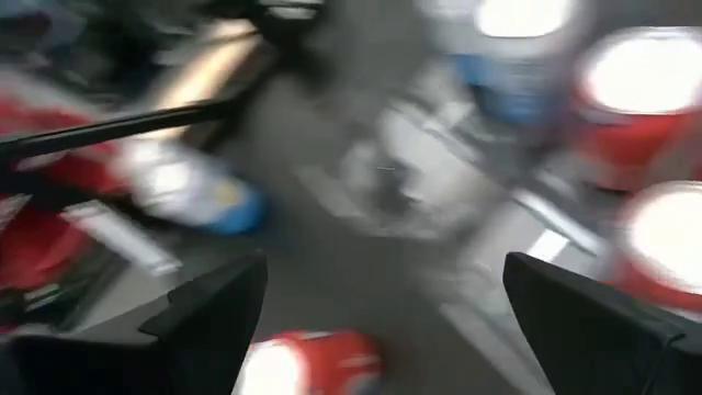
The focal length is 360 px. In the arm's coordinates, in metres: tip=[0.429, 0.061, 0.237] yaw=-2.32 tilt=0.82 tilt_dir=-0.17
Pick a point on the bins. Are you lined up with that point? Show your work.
Bins: at (507, 244)
Spot straight below the gripper: (503, 292)
Error right in the picture ≈ 0.009 m
Error up in the picture ≈ 0.042 m
Picture right, in the arm's axes = (cos(yaw), sin(yaw)) = (cos(-2.32), sin(-2.32)) = (-0.681, -0.732)
Picture up, in the arm's axes = (-sin(yaw), cos(yaw)) = (0.732, -0.681)
Move = error right × picture right + error up × picture up = 0.009 × (-0.681, -0.732) + 0.042 × (0.732, -0.681) = (0.025, -0.035) m
New position = tip + move = (0.429, 0.061) + (0.025, -0.035) = (0.454, 0.026) m
Distance to move = √(0.025² + (-0.035)²) = 0.043 m
Lined up (within 0.02 m)? 0.043 ≥ 0.02, so no
